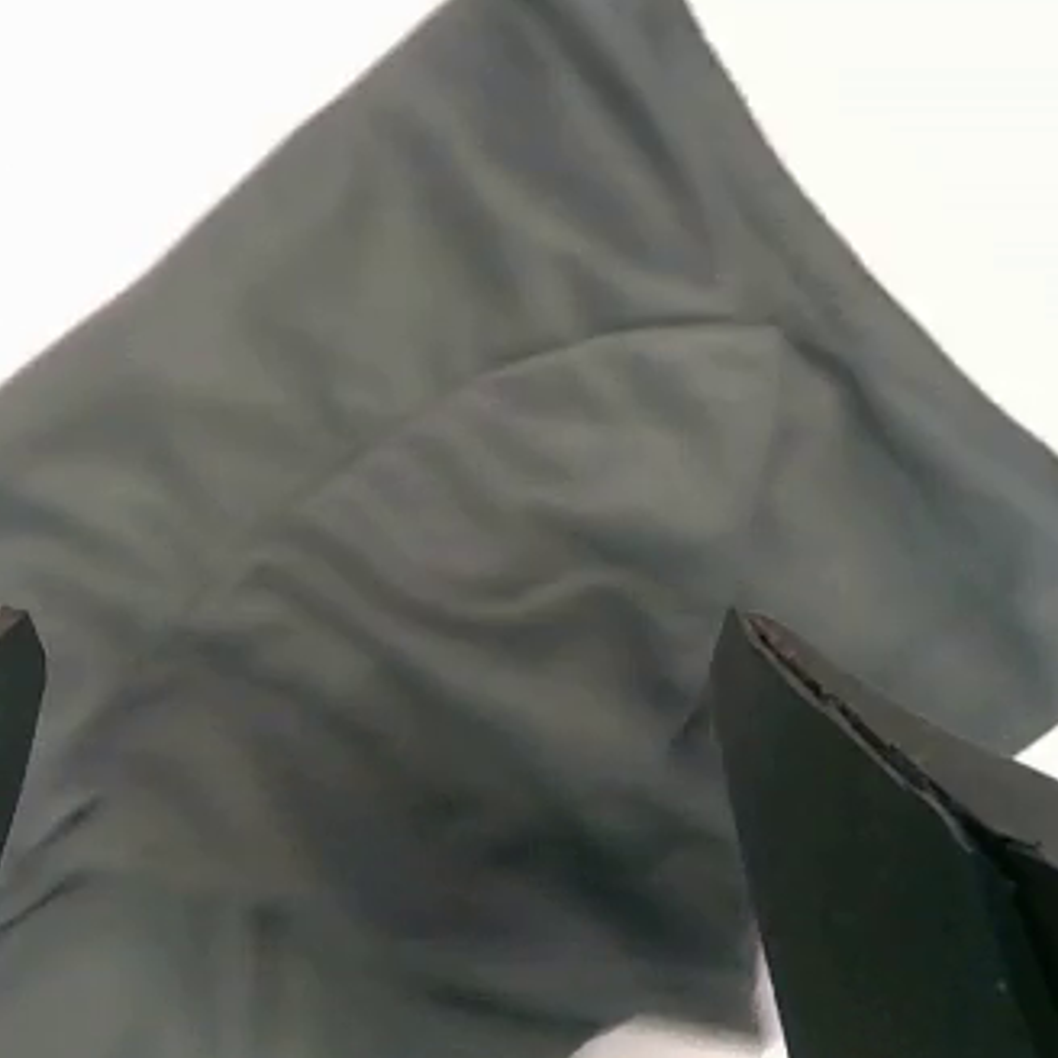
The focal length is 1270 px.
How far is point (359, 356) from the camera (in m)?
0.283
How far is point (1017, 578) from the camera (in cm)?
26.1
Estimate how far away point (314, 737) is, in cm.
28.3
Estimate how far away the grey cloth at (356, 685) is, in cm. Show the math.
Actual size ≈ 19.9 cm
Opposite edges: (58, 345), (645, 1015)
Size in the image = √((645 - 58)² + (1015 - 345)²) = 891 px
Depth = focal length · actual size / size in the image = 1270 · 19.9 / 891 = 28.4 cm
